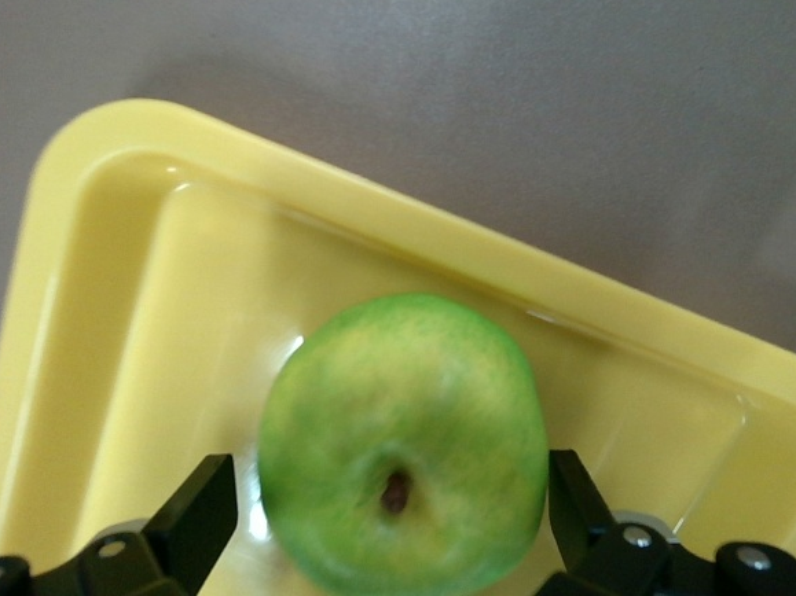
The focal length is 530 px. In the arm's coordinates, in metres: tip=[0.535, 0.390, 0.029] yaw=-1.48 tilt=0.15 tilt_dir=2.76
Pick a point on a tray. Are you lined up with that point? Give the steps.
Tray: at (187, 245)
Where the gripper would land: (392, 462)
Gap right in the picture ≈ -0.070 m
Gap up in the picture ≈ 0.064 m
Picture right, in the arm's axes = (cos(yaw), sin(yaw)) = (cos(-1.48), sin(-1.48)) = (0.091, -0.996)
Picture up, in the arm's axes = (-sin(yaw), cos(yaw)) = (0.996, 0.091)
Move = gap right × picture right + gap up × picture up = -0.070 × (0.091, -0.996) + 0.064 × (0.996, 0.091) = (0.057, 0.076) m
Goal = tip + move = (0.535, 0.390) + (0.057, 0.076) = (0.592, 0.466) m
Distance to move = √(0.057² + 0.076²) = 0.095 m
Lined up (within 0.02 m)? 0.095 ≥ 0.02, so no
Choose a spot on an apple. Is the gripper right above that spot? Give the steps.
Apple: at (402, 451)
Where the gripper would land: (392, 462)
Gap right in the picture ≈ 0.008 m
Gap up in the picture ≈ 0.027 m
Picture right, in the arm's axes = (cos(yaw), sin(yaw)) = (cos(-1.48), sin(-1.48)) = (0.091, -0.996)
Picture up, in the arm's axes = (-sin(yaw), cos(yaw)) = (0.996, 0.091)
Move = gap right × picture right + gap up × picture up = 0.008 × (0.091, -0.996) + 0.027 × (0.996, 0.091) = (0.028, -0.006) m
Goal = tip + move = (0.535, 0.390) + (0.028, -0.006) = (0.563, 0.384) m
Distance to move = √(0.028² + (-0.006)²) = 0.029 m
Lined up (within 0.02 m)? 0.029 ≥ 0.02, so no
